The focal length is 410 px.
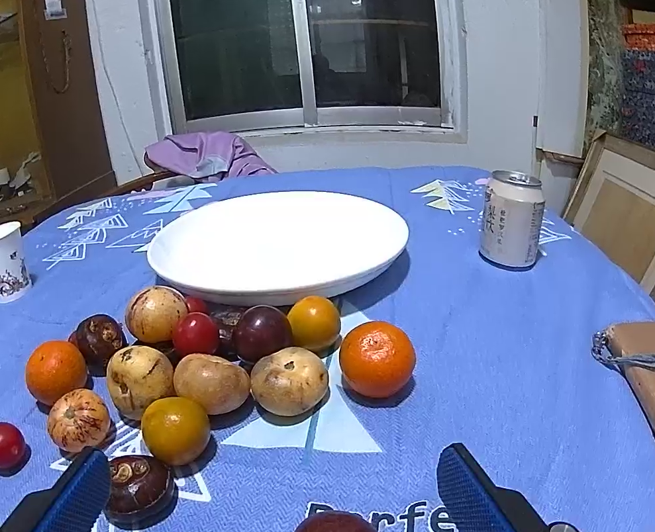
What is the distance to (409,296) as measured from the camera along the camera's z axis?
0.349 metres

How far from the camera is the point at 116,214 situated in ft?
2.072

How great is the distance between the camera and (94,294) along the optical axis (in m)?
0.375

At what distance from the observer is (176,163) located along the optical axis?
123.4 centimetres

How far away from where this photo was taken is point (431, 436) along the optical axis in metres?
0.209

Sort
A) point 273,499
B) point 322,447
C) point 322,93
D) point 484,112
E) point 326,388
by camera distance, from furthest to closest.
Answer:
point 322,93 > point 484,112 > point 326,388 > point 322,447 > point 273,499

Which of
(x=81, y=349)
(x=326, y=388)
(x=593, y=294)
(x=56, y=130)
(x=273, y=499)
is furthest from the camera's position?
(x=56, y=130)

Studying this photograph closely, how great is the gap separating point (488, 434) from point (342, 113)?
150.8 centimetres

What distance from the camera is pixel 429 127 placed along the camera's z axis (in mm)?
1533

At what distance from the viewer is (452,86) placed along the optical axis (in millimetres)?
1447

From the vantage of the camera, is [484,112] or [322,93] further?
[322,93]

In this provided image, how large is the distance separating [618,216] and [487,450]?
51.44 inches

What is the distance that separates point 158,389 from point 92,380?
0.088 m

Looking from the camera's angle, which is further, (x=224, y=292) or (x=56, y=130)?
(x=56, y=130)

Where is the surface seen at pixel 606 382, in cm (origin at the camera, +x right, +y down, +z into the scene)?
(20.6, 7.3, 23.6)

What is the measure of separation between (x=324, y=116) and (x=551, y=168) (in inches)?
36.30

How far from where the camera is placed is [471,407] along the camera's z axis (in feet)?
0.746

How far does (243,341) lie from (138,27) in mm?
1559

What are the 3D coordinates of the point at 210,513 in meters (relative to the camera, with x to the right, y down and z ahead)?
(-0.055, 0.119, 0.164)

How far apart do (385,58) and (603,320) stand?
143.9 centimetres

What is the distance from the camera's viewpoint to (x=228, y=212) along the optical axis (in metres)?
0.490

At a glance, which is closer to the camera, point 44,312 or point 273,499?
point 273,499

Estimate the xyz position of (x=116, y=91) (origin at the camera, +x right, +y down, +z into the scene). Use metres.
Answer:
(-0.799, -0.733, 1.364)
